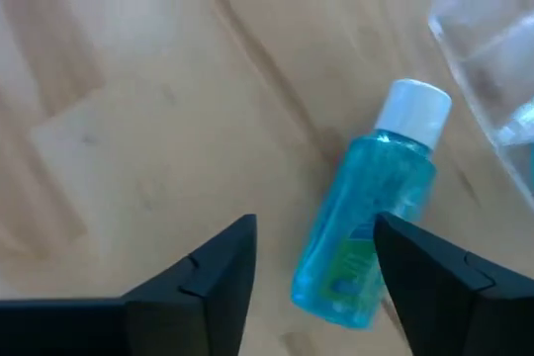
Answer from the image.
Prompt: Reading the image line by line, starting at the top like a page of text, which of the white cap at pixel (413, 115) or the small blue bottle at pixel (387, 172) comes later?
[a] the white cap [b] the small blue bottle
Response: b

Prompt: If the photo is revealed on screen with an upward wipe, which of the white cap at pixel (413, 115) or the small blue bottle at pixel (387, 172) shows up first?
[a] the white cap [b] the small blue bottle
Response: b

